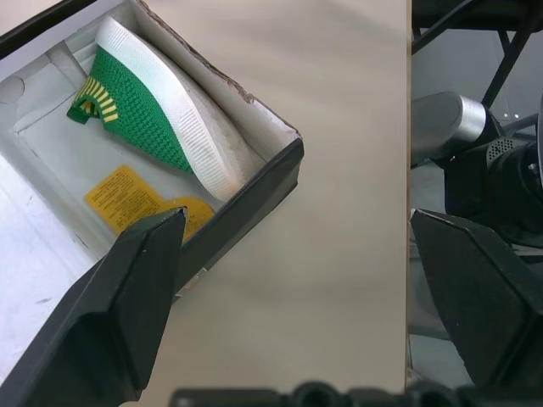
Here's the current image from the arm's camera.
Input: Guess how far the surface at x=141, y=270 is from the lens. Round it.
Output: 7 cm from the camera.
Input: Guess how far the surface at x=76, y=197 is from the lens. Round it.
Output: 19 cm from the camera.
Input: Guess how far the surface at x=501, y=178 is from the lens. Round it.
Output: 33 cm from the camera.
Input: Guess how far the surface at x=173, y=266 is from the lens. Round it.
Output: 9 cm from the camera.
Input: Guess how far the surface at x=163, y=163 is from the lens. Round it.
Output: 19 cm from the camera.
